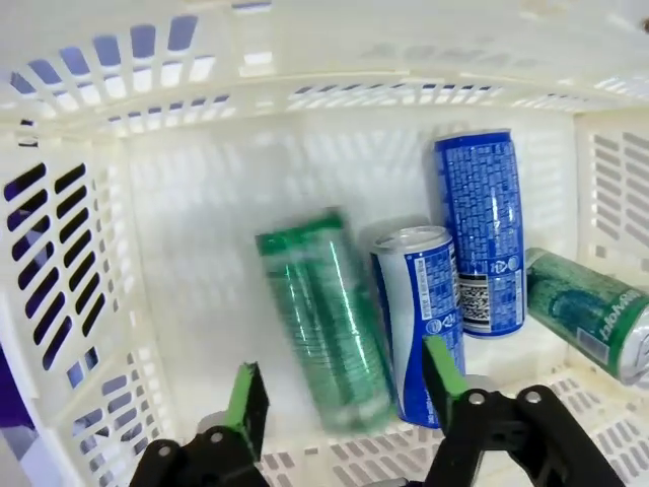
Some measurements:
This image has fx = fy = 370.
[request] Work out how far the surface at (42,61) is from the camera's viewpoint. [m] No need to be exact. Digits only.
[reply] 0.07
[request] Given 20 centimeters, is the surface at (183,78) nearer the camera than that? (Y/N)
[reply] Y
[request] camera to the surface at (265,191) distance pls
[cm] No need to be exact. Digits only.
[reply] 23
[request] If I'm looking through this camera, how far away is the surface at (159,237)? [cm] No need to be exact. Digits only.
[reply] 23
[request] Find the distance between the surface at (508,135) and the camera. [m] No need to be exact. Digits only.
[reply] 0.20
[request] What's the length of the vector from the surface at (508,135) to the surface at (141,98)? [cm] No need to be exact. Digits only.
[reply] 20
